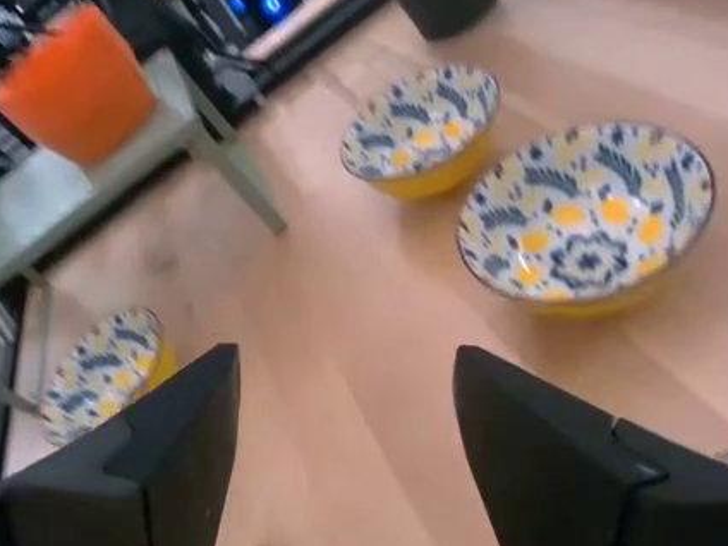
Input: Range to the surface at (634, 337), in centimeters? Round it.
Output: It's roughly 30cm from the lens.
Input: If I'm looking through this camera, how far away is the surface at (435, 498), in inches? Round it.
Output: Depth: 11in.
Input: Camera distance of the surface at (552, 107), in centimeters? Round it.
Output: Around 46cm.
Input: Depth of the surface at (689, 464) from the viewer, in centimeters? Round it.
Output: Depth: 7cm.
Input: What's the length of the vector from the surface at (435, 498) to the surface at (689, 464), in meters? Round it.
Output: Around 0.24m, point to point.
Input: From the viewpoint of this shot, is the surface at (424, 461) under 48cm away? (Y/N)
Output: Y
